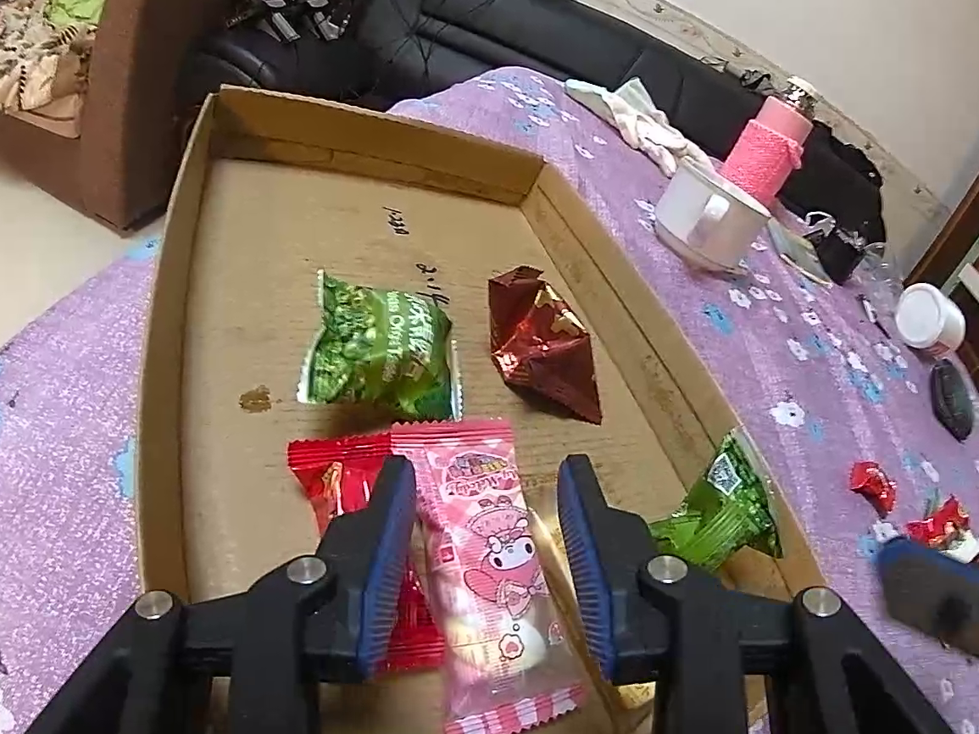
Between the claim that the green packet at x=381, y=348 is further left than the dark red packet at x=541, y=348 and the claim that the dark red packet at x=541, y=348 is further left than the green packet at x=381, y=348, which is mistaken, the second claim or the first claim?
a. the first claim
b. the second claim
b. the second claim
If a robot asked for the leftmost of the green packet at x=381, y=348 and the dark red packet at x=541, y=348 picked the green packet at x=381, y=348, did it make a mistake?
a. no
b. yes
a. no
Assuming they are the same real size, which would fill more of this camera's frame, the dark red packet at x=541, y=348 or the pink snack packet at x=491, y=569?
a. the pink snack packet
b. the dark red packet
a. the pink snack packet
